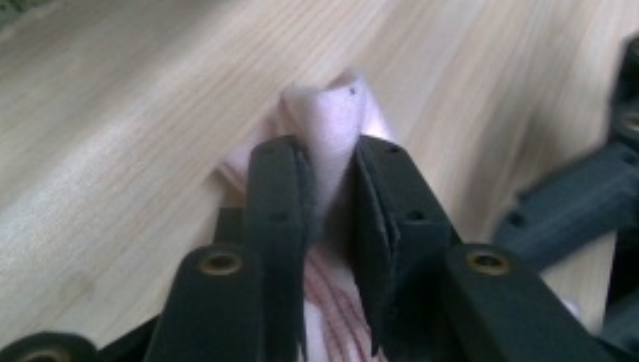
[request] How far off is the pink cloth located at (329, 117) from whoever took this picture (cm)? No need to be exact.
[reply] about 10 centimeters
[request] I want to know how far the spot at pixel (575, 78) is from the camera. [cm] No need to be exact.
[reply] about 25 centimeters
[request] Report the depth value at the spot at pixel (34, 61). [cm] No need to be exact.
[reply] about 10 centimeters
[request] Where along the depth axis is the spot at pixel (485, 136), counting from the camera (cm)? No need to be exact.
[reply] about 19 centimeters
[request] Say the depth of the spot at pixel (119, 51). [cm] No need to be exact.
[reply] about 11 centimeters
